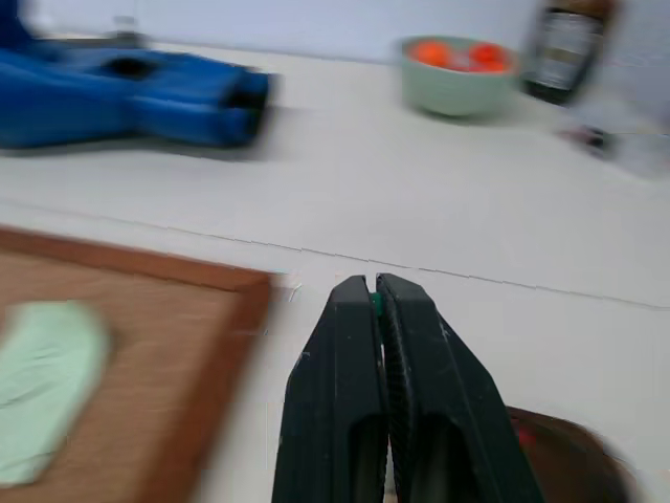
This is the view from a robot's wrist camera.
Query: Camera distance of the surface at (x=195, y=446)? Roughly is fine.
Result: 0.16 meters.
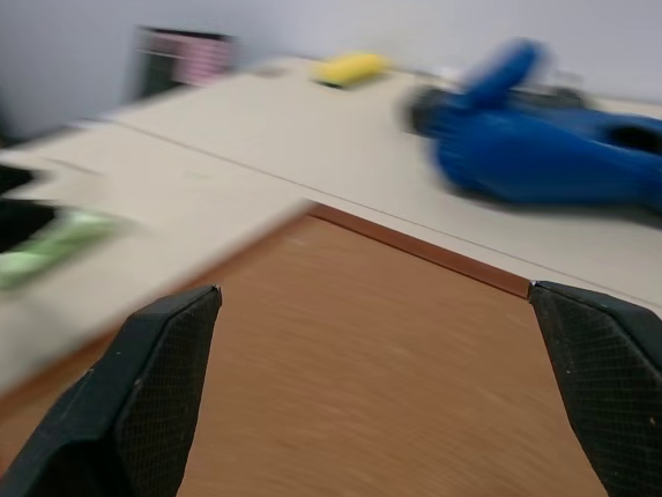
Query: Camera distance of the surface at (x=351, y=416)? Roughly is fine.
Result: 0.23 meters.
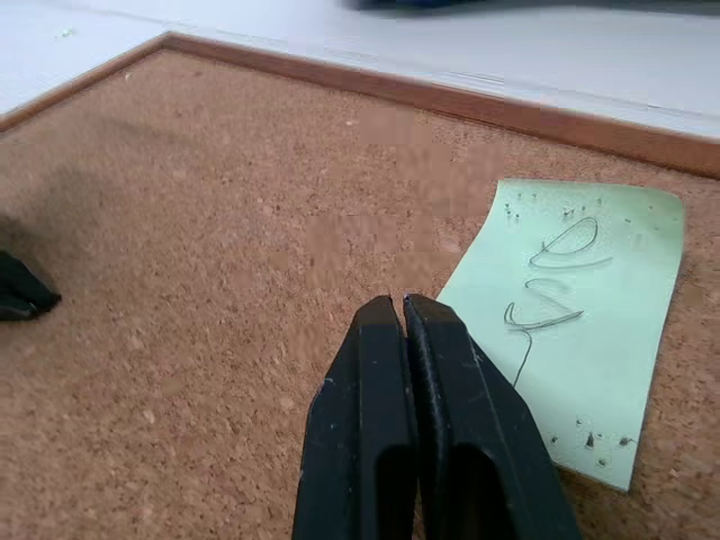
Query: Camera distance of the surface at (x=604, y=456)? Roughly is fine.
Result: 0.09 meters.
